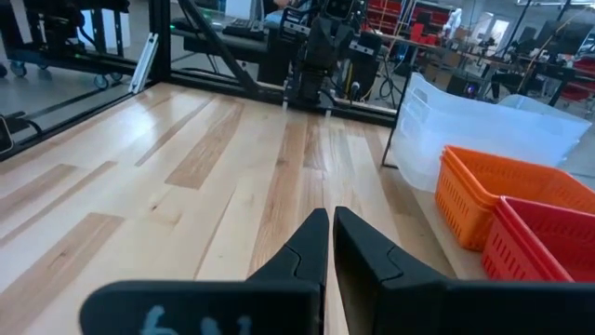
- Give the horizontal offset in the image from the fingertips to the orange basket at column 466, row 195. [centimeters] No need to be exact. Positive means right.
= 16
- Does the TCP fall short of the orange basket at column 466, row 195 after 11 centimetres along its heading?
= Yes.
- Tell me the end-effector-frame translation to the red basket at column 540, row 246. [centimeters] No need to be exact. Count right and down and forward as positive.
= (17, 8, 9)
